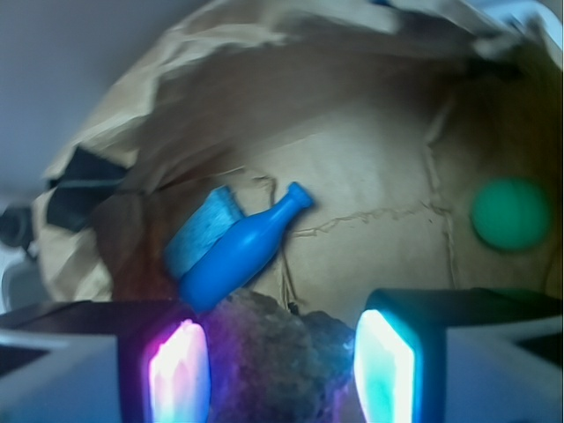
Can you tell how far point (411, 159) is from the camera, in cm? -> I'd say 18.4 cm.
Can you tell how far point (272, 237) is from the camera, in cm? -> I'd say 18.3 cm.
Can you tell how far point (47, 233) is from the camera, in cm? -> I'd say 11.9 cm.
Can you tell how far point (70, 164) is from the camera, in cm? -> I'd say 12.0 cm.
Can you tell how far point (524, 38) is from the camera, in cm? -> I'd say 6.6 cm.
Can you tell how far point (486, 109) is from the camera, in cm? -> I'd say 16.7 cm.
